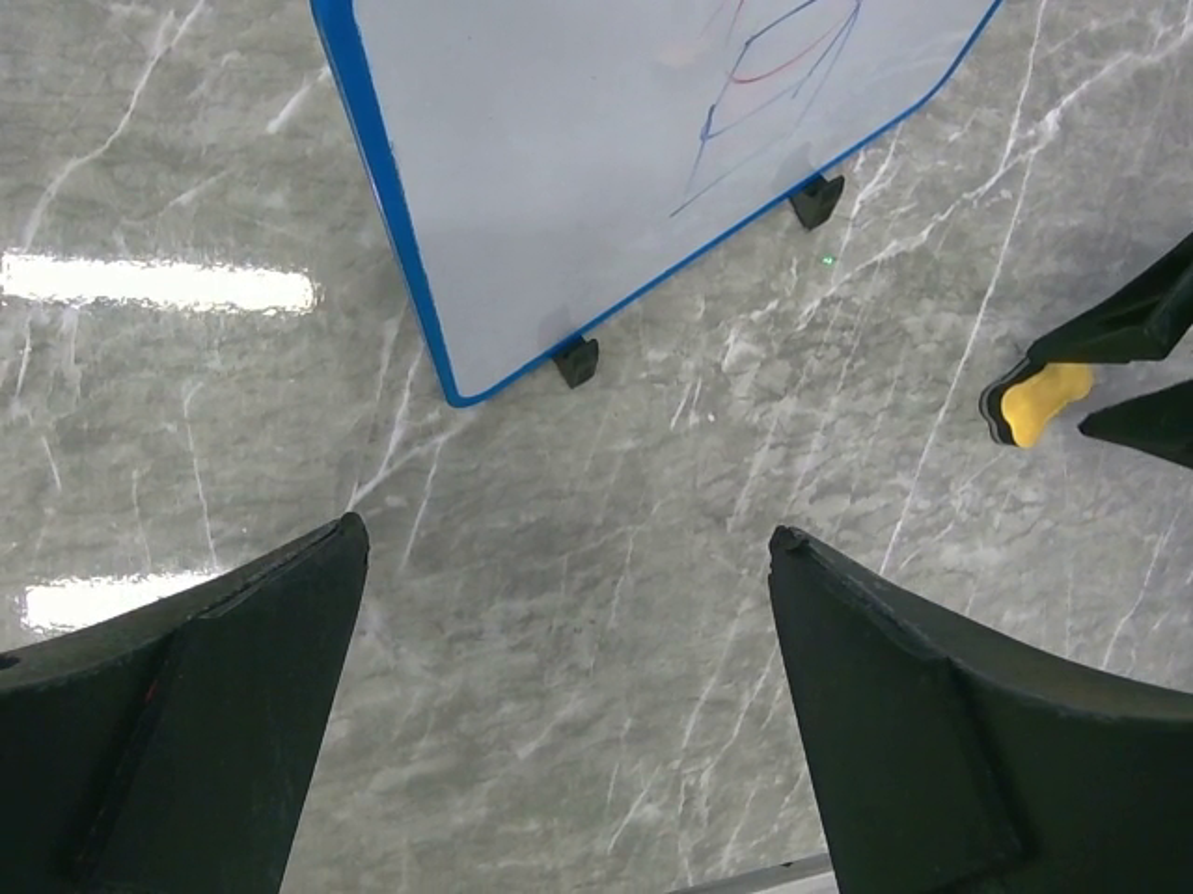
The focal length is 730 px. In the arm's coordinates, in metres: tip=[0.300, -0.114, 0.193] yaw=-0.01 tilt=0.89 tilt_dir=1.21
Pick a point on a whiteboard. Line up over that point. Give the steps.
Whiteboard: pixel (562, 149)
Spot straight below the gripper: (422, 465)
Offset right in the picture: about 0.015 m
Offset up in the picture: about 0.095 m
Picture right, in the arm's axes = (cos(yaw), sin(yaw)) = (cos(-0.01), sin(-0.01)) = (1.000, -0.010)
Picture up, in the arm's axes = (-sin(yaw), cos(yaw)) = (0.010, 1.000)
Move = offset right * picture right + offset up * picture up = 0.015 * (1.000, -0.010) + 0.095 * (0.010, 1.000) = (0.016, 0.095) m
New position = tip + move = (0.300, -0.114) + (0.016, 0.095) = (0.316, -0.019) m
Distance to move = sqrt(0.016^2 + 0.095^2) = 0.096 m
Lined up to begin with (within 0.02 m)? 0.096 >= 0.02, so no
